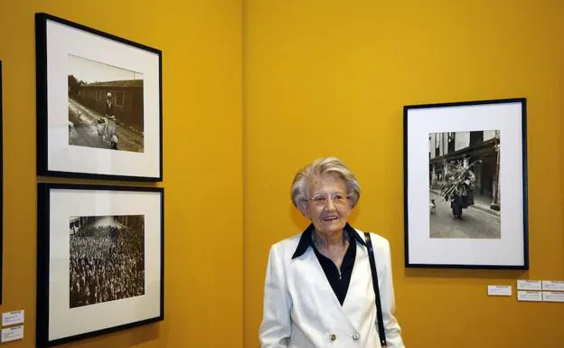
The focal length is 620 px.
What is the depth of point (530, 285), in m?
3.289
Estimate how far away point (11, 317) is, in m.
2.438
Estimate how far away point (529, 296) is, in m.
3.293
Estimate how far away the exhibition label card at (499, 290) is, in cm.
334.8
